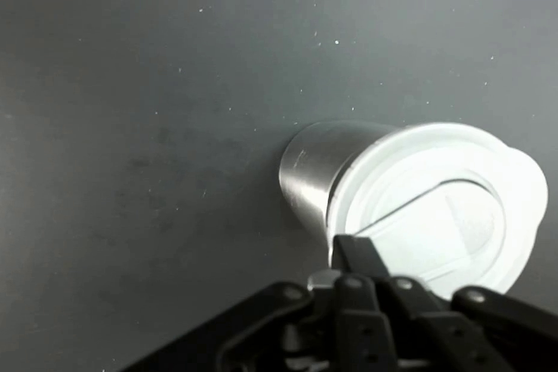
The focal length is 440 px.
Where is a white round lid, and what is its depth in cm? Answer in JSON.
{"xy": [441, 190], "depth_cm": 17.0}
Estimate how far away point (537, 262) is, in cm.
44.6
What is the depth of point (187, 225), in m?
0.412
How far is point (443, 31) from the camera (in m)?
0.390
